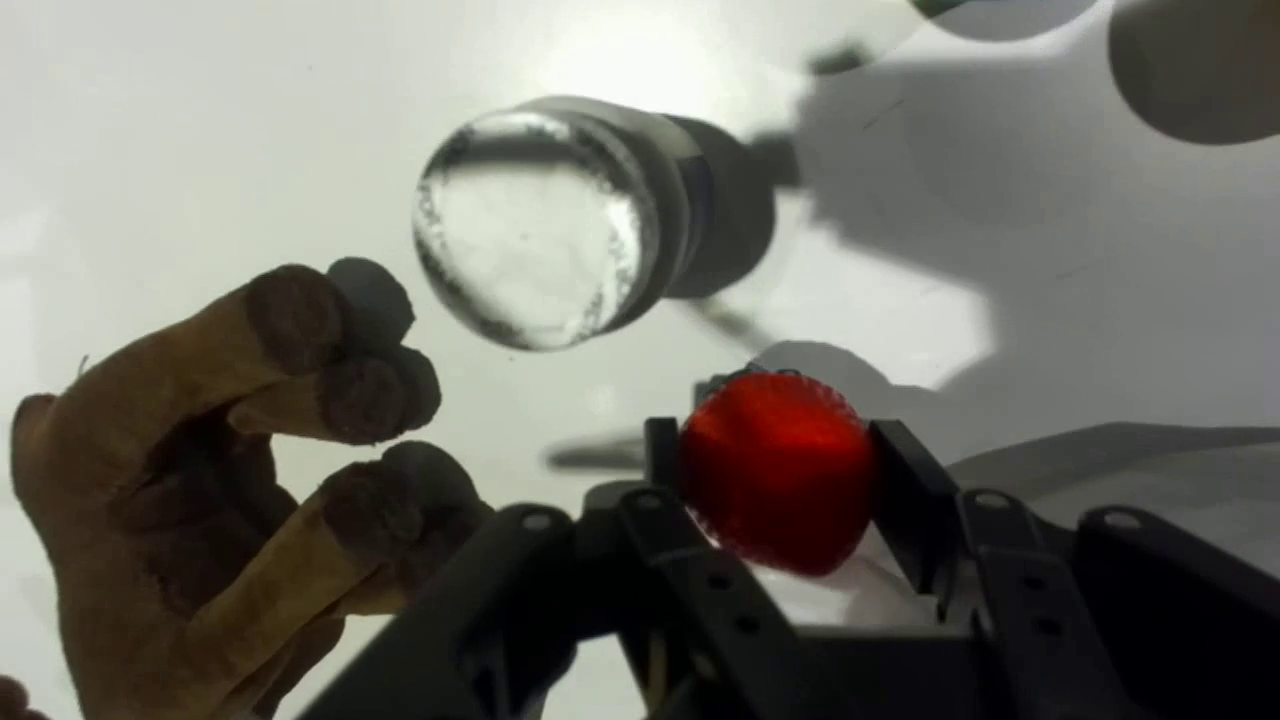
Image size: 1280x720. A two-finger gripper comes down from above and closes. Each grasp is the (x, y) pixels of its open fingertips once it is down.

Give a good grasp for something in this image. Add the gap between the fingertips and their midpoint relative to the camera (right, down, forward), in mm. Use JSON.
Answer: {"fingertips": [[526, 55], [639, 361]], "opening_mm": 63, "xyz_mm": [-11, -30, 146]}

